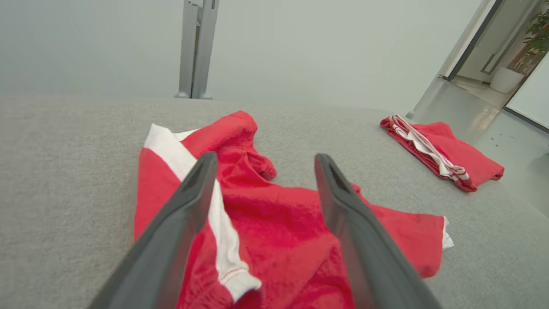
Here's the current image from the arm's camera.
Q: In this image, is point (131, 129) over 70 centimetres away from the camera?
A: No.
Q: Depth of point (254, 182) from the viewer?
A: Roughly 23.3 centimetres.
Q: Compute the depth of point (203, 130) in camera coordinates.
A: Roughly 25.2 centimetres.
